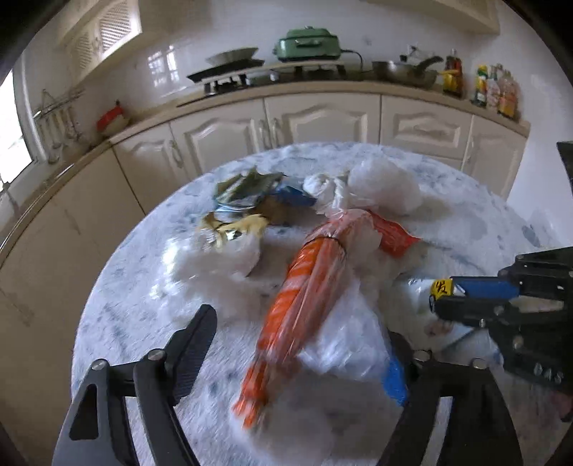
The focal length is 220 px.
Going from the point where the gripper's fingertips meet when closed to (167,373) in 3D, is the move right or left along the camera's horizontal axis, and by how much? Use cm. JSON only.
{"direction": "left", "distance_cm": 4.3}

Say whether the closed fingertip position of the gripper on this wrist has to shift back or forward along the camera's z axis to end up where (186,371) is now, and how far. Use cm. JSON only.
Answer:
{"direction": "back", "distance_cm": 5.9}

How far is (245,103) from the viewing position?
2.322ft

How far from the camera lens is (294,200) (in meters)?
0.22

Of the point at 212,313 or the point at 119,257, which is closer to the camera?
the point at 212,313

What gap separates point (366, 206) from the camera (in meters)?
0.22

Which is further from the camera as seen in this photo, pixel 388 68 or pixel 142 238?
pixel 388 68

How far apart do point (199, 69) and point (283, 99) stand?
2.648 ft

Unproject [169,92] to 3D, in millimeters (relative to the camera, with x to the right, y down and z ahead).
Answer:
(-778, -1029, 1075)

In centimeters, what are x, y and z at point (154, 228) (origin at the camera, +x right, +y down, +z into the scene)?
(-18.1, -3.1, 27.0)

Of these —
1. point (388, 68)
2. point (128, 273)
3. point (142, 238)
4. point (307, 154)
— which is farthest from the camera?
point (388, 68)

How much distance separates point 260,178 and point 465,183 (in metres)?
0.29

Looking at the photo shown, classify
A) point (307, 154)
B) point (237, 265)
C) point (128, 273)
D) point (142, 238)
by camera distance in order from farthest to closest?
point (307, 154), point (142, 238), point (128, 273), point (237, 265)

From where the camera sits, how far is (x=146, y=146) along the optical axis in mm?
843

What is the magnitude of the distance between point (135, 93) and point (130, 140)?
686 mm

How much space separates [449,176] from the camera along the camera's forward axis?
269mm

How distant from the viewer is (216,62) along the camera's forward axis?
2.376ft

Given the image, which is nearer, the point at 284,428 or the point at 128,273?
the point at 284,428

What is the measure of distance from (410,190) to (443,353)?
0.17m

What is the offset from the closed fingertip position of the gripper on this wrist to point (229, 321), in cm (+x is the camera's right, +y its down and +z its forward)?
(-4.6, 1.7, 3.4)

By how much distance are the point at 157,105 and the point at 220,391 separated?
5.577 ft

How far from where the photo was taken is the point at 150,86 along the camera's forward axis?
40.12 inches

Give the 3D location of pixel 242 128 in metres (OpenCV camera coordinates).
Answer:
(-0.182, -0.474, 0.787)

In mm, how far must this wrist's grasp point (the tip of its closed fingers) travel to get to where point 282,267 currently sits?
68

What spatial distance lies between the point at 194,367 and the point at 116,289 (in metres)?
0.20

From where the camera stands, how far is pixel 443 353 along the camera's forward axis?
12.3cm

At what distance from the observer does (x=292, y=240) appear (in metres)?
0.22
